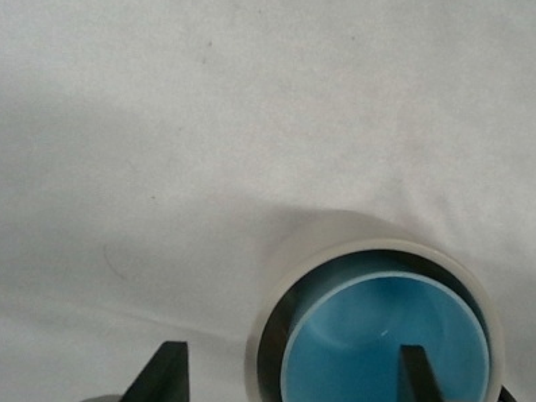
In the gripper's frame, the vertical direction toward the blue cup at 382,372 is down.
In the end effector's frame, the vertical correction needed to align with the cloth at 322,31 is 5.0 inches up.
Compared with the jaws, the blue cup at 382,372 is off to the right.
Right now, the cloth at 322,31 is 6.5 inches from the gripper tips.
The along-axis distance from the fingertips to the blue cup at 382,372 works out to 2.7 inches.
